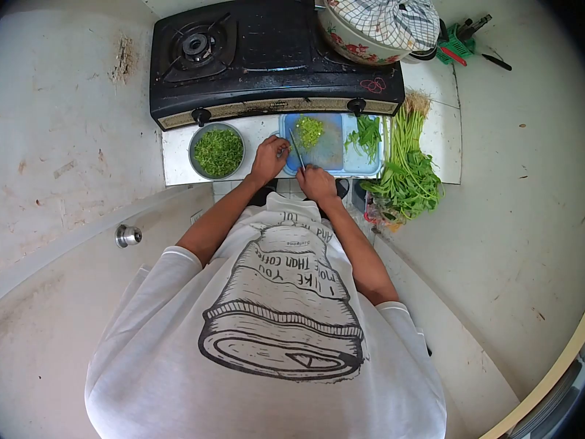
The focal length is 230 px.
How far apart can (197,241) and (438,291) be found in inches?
37.21

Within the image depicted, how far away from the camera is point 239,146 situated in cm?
59.3

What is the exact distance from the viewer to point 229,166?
60.5 centimetres

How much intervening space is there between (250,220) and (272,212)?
0.154 feet

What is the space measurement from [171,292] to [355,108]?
0.61 m

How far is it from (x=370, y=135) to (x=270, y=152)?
311 millimetres

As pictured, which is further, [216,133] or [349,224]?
[216,133]

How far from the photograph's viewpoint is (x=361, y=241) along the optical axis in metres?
0.46

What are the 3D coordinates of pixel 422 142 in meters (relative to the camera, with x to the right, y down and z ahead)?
(0.462, -0.275, 0.666)

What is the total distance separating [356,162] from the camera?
664 mm

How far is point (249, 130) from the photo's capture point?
2.070 ft

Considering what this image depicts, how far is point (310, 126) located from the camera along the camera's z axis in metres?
0.60

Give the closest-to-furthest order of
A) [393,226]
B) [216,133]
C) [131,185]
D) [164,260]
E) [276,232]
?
1. [164,260]
2. [276,232]
3. [131,185]
4. [216,133]
5. [393,226]

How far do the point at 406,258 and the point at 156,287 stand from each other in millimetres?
1195

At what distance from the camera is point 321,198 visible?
1.816 ft

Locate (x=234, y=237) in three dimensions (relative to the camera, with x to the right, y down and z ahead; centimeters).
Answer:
(-10.5, 3.3, 40.2)

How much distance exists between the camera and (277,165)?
1.848ft

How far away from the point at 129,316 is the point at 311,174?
507 millimetres

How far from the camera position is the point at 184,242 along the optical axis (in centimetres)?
36.3

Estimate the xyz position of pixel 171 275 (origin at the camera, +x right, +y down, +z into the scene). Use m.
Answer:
(-0.169, 0.077, 0.275)

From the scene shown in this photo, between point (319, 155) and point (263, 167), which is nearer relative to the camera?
point (263, 167)

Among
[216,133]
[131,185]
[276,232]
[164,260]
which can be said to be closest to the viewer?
[164,260]

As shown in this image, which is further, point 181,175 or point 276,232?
point 181,175
